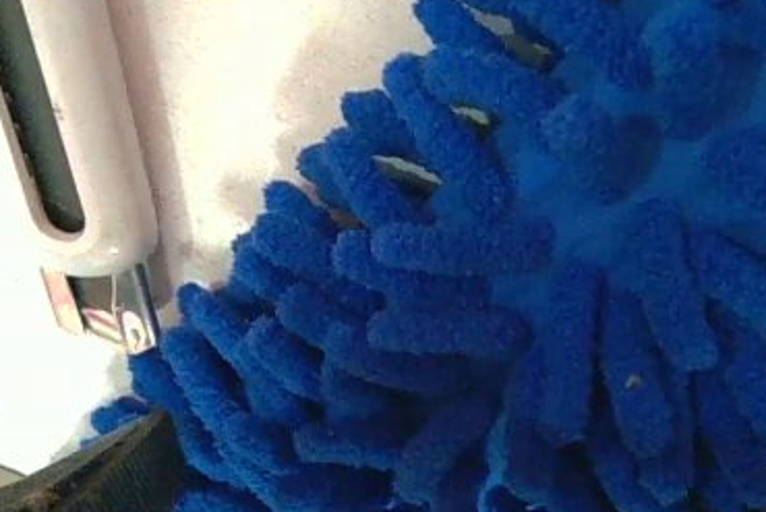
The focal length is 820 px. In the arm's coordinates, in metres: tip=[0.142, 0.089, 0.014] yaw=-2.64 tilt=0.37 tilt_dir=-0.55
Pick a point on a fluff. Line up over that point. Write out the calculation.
Fluff: at (760, 88)
Spot straight below the gripper: (421, 440)
Gap right in the image ≈ 0.043 m
Gap up in the image ≈ 0.069 m
Image right, in the arm's axes = (cos(yaw), sin(yaw)) = (cos(-2.64), sin(-2.64)) = (-0.877, -0.481)
Image up, in the arm's axes = (-sin(yaw), cos(yaw)) = (0.481, -0.877)
Move = gap right * image right + gap up * image up = 0.043 * (-0.877, -0.481) + 0.069 * (0.481, -0.877) = (-0.005, -0.081) m
Target = tip + move = (0.142, 0.089) + (-0.005, -0.081) = (0.137, 0.008) m
Length of the move = sqrt((-0.005)^2 + (-0.081)^2) = 0.081 m
Already lined up (within 0.02 m)? 0.081 >= 0.02, so no
